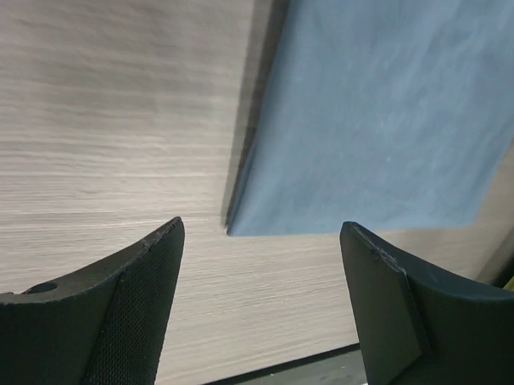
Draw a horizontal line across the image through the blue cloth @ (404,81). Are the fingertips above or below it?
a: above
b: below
b: below

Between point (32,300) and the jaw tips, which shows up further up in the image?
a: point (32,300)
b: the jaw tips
b: the jaw tips

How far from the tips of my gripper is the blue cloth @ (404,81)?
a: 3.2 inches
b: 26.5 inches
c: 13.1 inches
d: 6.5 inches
d: 6.5 inches

